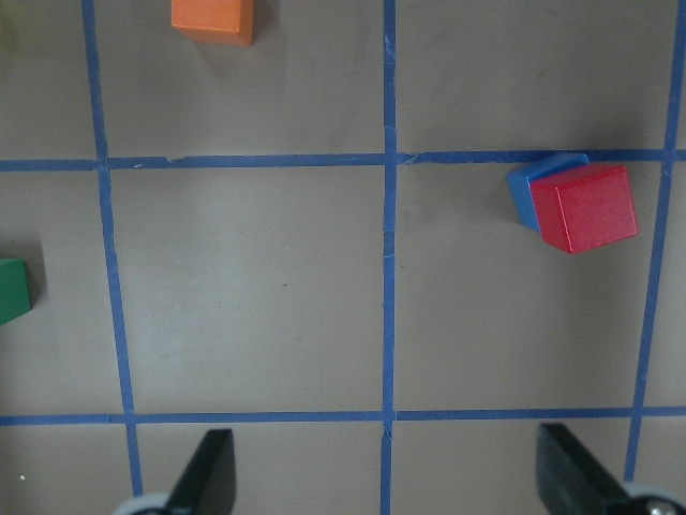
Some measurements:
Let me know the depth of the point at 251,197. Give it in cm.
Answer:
~43.1 cm
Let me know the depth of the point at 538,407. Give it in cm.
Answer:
~47.3 cm
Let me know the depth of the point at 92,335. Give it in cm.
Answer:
~45.7 cm
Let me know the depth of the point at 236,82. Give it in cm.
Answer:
~41.1 cm
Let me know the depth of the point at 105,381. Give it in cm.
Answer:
~46.6 cm
